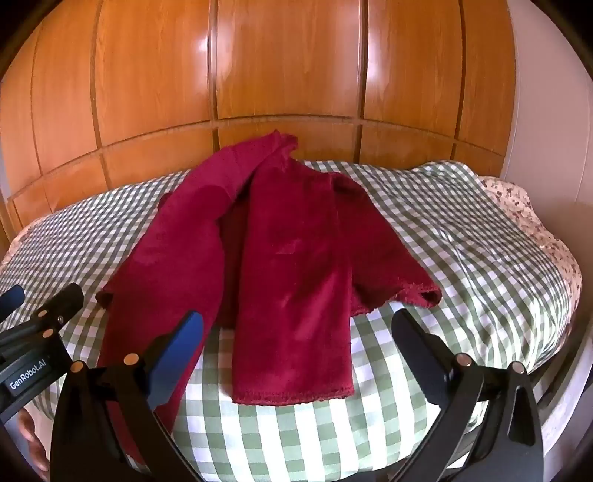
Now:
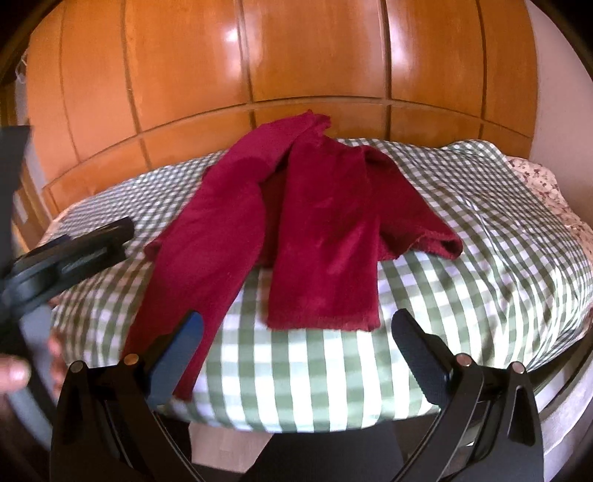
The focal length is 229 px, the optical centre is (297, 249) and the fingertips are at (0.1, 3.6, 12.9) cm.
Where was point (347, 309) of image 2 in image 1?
[318, 381]
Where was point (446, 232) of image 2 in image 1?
[425, 282]
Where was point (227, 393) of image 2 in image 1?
[199, 460]
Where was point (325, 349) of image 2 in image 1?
[297, 420]
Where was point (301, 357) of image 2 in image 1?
[272, 429]
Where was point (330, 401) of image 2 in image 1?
[306, 466]
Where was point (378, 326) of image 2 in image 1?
[352, 394]
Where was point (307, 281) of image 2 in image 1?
[273, 352]
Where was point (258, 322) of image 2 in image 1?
[223, 394]
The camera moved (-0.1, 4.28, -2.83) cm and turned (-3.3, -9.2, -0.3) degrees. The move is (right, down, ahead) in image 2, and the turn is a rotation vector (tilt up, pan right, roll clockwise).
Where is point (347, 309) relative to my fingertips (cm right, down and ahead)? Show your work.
Match in image 1: (318, 381)
Lens distortion: too large to triangulate
Depth ≈ 18.6 cm
Right of the camera ≈ 4.3 cm
Down from the camera ≈ 5.1 cm
From the fingertips = (right, down, depth) - fingertips = (4.3, 5.1, 18.6) - (0.1, 3.6, 12.9) = (4.2, 1.5, 5.7) cm
Would the fingertips close on that exact spot? no
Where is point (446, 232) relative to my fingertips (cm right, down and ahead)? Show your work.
Match in image 1: (425, 282)
Lens distortion: too large to triangulate
Depth ≈ 21.7 cm
Right of the camera ≈ 16.8 cm
Down from the camera ≈ -1.9 cm
From the fingertips = (right, down, depth) - fingertips = (16.8, -1.9, 21.7) - (0.1, 3.6, 12.9) = (16.7, -5.5, 8.8) cm
Would the fingertips close on that exact spot? no
